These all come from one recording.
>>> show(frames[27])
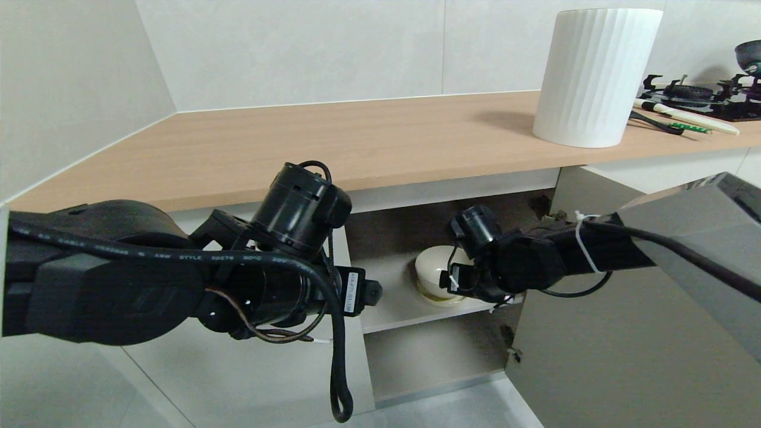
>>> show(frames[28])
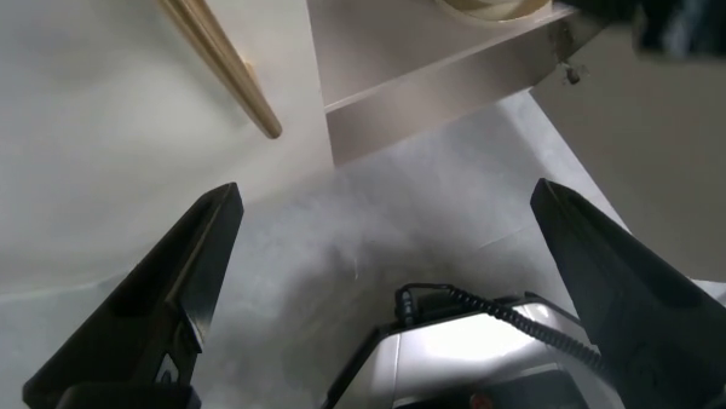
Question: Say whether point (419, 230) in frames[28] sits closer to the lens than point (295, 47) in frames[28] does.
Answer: no

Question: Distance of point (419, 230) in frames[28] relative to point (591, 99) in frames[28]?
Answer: 0.353 m

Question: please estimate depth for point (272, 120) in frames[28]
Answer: 0.191 m

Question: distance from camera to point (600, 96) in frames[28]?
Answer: 0.573 m

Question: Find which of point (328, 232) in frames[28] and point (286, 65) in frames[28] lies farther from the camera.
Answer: point (328, 232) in frames[28]

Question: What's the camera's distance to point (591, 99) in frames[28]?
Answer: 0.591 m

